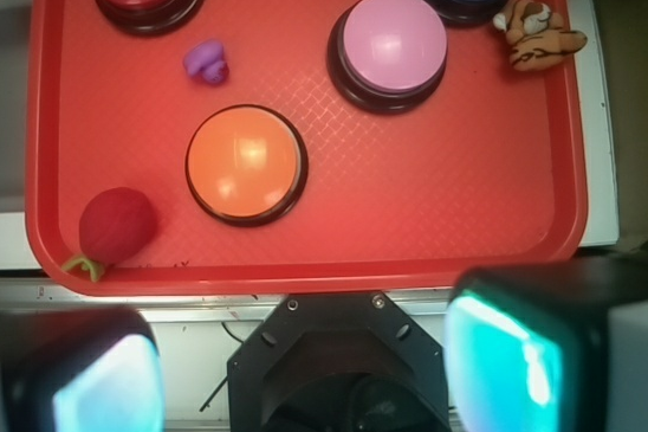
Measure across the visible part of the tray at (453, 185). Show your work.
Actual size ≈ 40.4 cm
Opposite edges: (28, 98), (577, 98)
Size in pixels = 577 - 28 = 549 px
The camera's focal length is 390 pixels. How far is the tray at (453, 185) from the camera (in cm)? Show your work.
Depth = focal length · actual size / size in pixels = 390 · 40.4 / 549 = 28.7 cm
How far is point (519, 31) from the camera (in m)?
0.27
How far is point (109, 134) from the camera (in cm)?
28.6
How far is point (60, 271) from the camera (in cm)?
26.8
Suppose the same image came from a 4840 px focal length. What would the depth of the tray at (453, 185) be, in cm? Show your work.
Depth = focal length · actual size / size in pixels = 4840 · 40.4 / 549 = 356.2 cm
